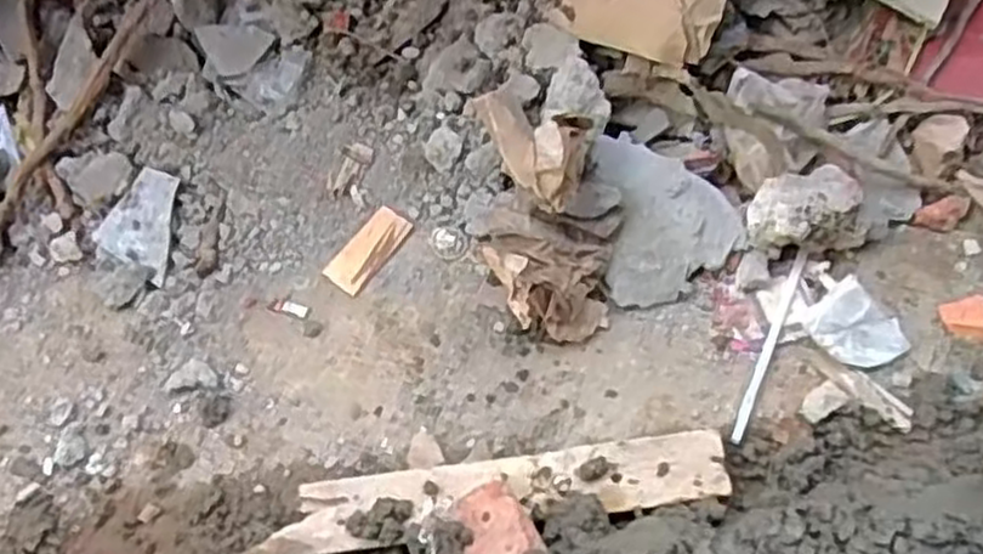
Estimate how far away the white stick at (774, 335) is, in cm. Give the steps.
Endpoints: (804, 248), (734, 444)
Real span ~ 17.5 cm
Span in the image = sqrt((804 - 734)**2 + (444 - 248)**2) = 208 px
Focal length ~ 880 px
Distance = focal length * real span / span in the image = 880 * 17.5 / 208 = 74.0 cm
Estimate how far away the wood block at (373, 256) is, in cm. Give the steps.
Endpoints: (400, 214), (336, 286)
Real span ~ 8.4 cm
Span in the image = sqrt((400 - 336)**2 + (286 - 214)**2) = 96 px
Distance = focal length * real span / span in the image = 880 * 8.4 / 96 = 77.0 cm
